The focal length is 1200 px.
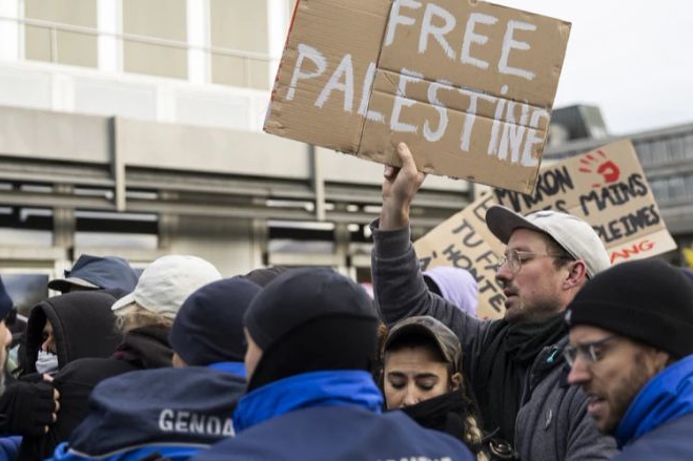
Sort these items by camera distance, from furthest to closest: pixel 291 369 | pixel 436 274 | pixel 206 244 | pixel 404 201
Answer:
pixel 206 244 > pixel 436 274 > pixel 404 201 > pixel 291 369

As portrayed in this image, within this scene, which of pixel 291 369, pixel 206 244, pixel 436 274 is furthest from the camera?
pixel 206 244

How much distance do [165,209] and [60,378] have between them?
16.1 meters

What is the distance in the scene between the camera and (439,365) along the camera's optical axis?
4.10m

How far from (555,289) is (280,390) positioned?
177 cm

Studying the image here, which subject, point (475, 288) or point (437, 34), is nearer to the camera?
point (437, 34)

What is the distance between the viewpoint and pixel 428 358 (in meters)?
4.11

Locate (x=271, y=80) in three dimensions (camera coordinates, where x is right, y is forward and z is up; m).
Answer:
(-1.39, 22.35, 2.80)

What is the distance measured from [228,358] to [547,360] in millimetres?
1199

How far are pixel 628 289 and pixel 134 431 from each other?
124 centimetres

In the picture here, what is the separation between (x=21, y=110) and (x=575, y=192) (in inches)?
469

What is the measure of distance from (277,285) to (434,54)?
1.93 meters

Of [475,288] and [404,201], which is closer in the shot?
[404,201]

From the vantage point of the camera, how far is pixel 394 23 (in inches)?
173

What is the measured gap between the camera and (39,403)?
354cm

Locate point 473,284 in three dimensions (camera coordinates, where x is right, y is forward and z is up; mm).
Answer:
(709, 6657, -299)

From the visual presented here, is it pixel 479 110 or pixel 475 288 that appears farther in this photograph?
pixel 475 288

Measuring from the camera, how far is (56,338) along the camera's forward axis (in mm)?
4424

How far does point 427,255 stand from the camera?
8110 mm

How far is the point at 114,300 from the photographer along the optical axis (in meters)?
4.75

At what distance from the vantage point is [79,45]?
2049 cm

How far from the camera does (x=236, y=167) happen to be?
65.2 feet

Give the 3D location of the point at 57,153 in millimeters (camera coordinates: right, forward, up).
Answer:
(-4271, 17899, 1135)
